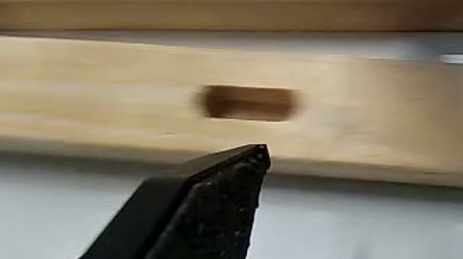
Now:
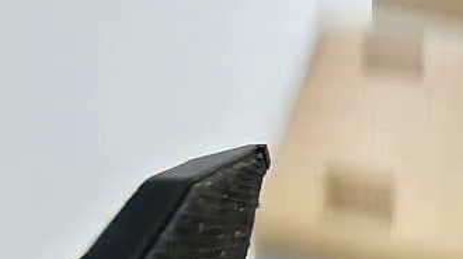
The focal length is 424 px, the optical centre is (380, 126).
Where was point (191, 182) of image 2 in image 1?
on the gripper
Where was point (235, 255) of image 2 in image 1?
on the gripper
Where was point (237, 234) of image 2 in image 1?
on the gripper
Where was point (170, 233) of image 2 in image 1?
on the gripper
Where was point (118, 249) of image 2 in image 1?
on the gripper
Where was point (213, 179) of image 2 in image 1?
on the gripper
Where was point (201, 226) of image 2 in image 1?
on the gripper
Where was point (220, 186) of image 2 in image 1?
on the gripper
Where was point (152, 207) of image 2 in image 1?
on the gripper
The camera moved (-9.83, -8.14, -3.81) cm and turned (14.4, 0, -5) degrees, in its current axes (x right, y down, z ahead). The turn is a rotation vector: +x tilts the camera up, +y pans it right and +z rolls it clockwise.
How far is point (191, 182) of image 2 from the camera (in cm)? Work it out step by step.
In image 1: it moves with the camera, so can't triangulate
Depth by eye ≈ 7.1 cm
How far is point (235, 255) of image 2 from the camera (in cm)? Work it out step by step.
In image 1: it moves with the camera, so can't triangulate
Depth by eye ≈ 8.6 cm
